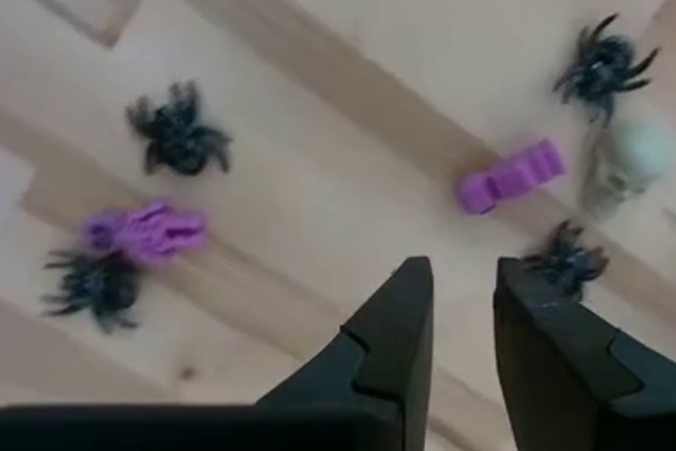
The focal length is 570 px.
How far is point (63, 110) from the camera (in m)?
0.169
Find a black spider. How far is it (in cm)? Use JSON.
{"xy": [602, 75], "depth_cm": 17.7}
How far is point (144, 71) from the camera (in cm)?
16.8
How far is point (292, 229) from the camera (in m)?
0.183
